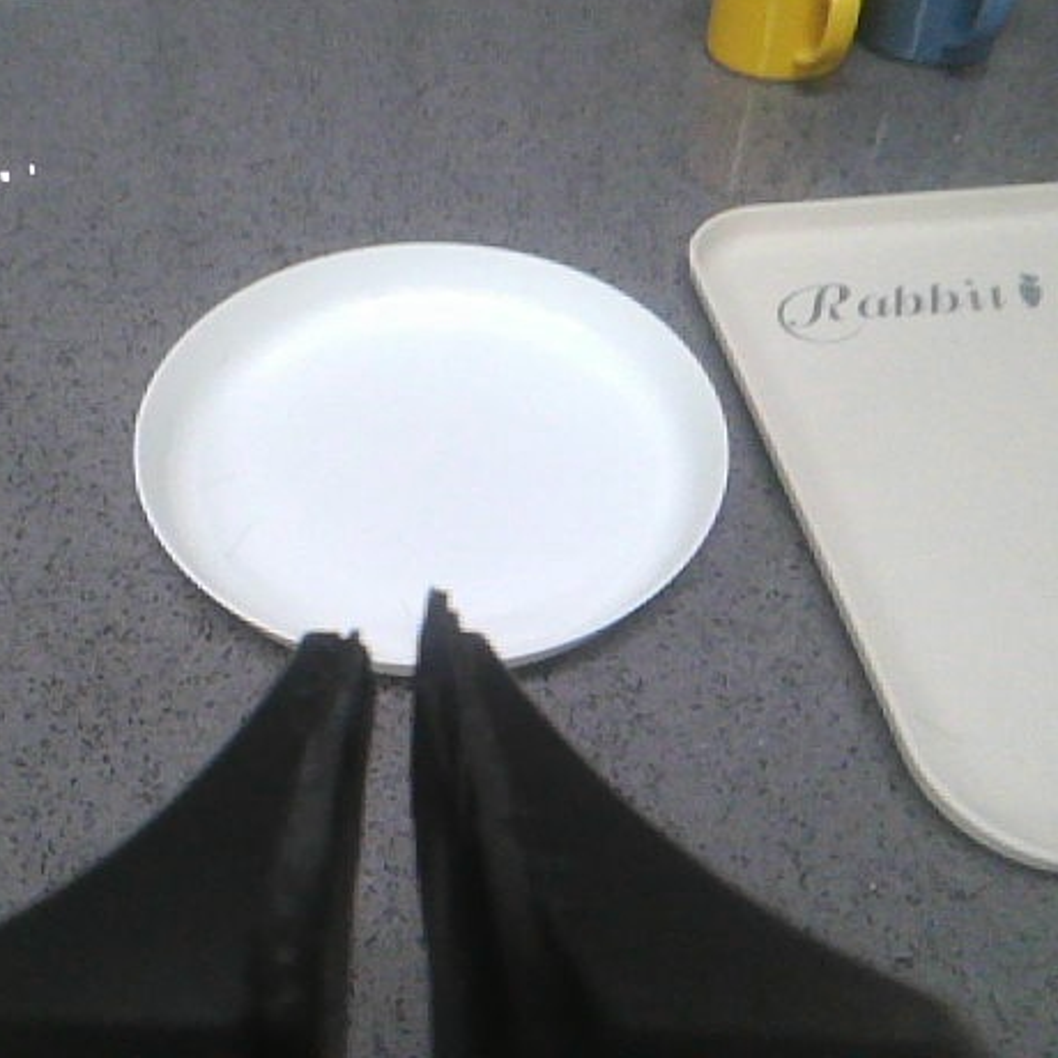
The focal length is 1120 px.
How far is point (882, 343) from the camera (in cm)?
39.8
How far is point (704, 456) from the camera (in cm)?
34.8
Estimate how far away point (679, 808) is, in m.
0.283
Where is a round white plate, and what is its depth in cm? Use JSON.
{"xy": [389, 424], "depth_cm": 38.2}
